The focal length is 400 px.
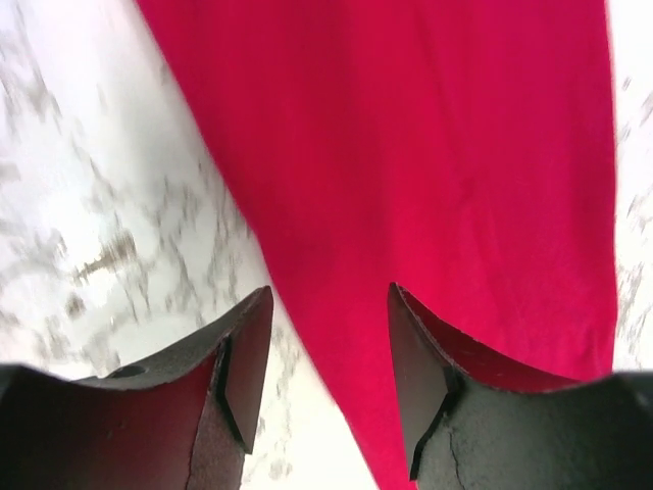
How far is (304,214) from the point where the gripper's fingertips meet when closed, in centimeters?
4.1

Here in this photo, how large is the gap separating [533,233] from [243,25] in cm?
18.3

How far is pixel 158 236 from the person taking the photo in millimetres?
154

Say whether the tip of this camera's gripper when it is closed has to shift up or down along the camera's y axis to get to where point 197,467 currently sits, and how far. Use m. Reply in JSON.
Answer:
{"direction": "down", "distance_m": 0.021}

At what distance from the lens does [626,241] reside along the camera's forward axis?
26.4 cm

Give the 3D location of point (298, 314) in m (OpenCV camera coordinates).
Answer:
(-0.016, 0.032, 0.185)

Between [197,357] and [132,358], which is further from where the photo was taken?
[132,358]

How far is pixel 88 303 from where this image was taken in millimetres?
150

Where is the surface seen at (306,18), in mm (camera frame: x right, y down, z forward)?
(-10, -88, 153)

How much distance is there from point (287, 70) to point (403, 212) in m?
0.080

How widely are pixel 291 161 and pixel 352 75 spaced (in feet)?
0.142

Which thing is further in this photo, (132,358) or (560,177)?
(560,177)

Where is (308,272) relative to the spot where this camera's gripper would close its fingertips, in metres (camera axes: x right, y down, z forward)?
(-0.009, -0.007, 0.032)

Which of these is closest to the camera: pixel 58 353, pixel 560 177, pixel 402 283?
pixel 58 353

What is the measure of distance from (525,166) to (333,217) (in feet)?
0.375

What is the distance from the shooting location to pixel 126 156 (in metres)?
0.143

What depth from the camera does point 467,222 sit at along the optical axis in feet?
0.680

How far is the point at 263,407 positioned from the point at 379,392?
62 mm

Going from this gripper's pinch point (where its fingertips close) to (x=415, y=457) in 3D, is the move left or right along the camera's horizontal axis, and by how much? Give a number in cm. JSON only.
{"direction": "right", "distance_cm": 2.3}

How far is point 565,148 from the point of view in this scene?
0.222m

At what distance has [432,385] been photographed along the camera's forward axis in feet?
0.275

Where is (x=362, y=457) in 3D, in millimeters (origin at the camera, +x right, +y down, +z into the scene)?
(17, 118, 222)

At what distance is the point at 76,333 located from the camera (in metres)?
0.151

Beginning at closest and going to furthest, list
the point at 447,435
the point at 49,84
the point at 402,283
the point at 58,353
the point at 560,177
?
the point at 447,435 < the point at 49,84 < the point at 58,353 < the point at 402,283 < the point at 560,177

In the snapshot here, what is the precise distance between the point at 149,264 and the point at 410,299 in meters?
0.101

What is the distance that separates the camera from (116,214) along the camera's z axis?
0.147m
